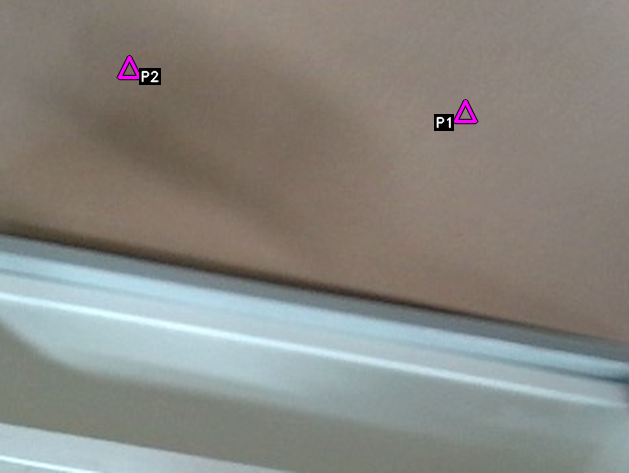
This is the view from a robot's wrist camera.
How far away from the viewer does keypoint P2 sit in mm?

roughly 244 mm

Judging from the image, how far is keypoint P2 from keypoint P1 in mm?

roughly 104 mm

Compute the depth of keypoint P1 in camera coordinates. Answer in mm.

roughly 239 mm

